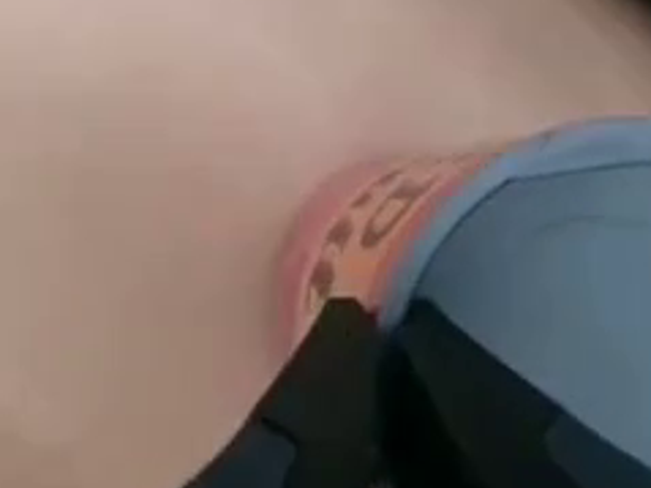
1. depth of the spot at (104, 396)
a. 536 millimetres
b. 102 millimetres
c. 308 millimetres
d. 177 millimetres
d
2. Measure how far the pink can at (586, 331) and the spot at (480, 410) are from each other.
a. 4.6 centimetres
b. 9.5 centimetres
a
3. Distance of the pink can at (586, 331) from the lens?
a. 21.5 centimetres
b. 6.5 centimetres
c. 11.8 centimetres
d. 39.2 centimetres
c
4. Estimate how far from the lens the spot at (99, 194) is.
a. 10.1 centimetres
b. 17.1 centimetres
b
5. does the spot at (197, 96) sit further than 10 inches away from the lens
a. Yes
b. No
b
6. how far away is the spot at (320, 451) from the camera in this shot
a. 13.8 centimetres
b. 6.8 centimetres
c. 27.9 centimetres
b
